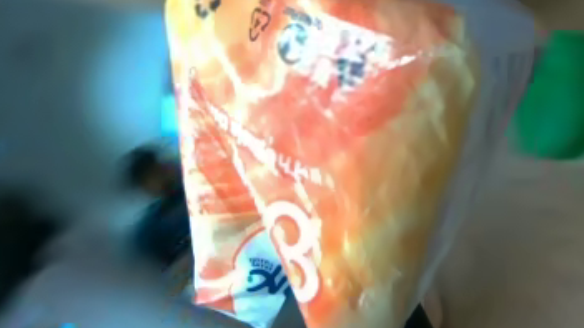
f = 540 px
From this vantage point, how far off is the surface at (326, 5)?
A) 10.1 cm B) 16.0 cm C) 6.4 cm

C

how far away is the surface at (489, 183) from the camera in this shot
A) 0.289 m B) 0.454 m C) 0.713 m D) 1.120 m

B

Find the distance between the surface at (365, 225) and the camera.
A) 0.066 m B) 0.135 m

A

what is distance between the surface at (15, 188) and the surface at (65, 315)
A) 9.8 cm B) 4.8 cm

A

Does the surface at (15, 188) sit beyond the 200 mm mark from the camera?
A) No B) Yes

B

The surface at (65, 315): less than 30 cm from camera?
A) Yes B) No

B

